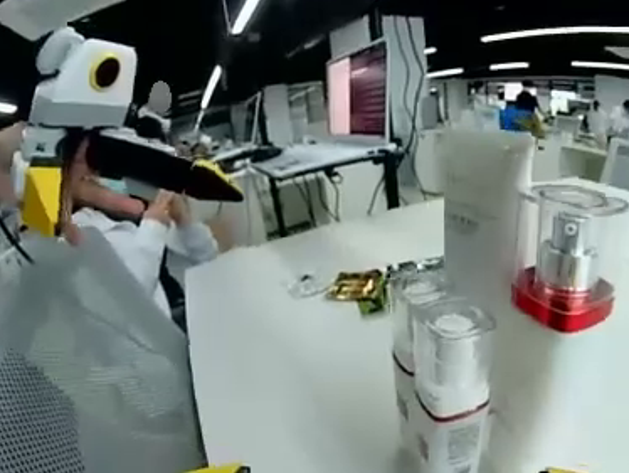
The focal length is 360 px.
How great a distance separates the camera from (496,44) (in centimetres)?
430.1

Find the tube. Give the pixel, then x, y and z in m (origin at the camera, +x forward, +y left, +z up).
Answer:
(481, 216), at (0.147, -0.074, 0.011)

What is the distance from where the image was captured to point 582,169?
1.975 meters

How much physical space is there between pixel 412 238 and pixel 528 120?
270.1cm

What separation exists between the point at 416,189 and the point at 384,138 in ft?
10.855

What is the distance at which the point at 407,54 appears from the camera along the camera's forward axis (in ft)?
13.974

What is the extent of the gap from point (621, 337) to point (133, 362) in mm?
477

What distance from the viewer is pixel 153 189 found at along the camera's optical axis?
0.866 ft

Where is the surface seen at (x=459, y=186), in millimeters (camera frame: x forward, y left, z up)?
(161, -69, 26)

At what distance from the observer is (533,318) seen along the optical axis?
0.115m

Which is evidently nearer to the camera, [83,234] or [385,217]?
[83,234]

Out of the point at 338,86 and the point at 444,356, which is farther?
the point at 338,86

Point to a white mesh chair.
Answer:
(27,443)

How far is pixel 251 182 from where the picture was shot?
6.234 feet

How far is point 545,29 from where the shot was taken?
360.4 centimetres

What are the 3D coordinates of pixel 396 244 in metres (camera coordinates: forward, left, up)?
(0.553, -0.129, -0.012)

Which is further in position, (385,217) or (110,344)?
(385,217)

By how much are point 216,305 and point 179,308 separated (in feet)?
1.350

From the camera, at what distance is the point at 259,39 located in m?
1.600
